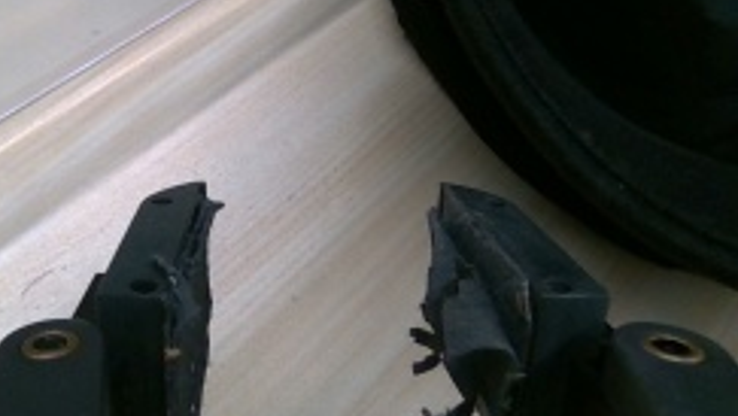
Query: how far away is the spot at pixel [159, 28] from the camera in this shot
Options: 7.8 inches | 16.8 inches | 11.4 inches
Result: 7.8 inches
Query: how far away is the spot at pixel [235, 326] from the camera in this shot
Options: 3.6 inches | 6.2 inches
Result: 6.2 inches
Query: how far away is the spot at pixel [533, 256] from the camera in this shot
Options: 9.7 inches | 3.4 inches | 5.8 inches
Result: 3.4 inches
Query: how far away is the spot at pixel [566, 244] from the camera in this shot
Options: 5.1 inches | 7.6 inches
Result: 7.6 inches
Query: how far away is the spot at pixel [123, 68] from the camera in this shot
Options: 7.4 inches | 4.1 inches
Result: 7.4 inches
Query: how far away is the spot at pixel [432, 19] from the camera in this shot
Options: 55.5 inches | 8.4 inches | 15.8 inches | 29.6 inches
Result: 8.4 inches
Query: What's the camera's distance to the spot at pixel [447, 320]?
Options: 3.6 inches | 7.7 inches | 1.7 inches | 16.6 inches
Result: 3.6 inches
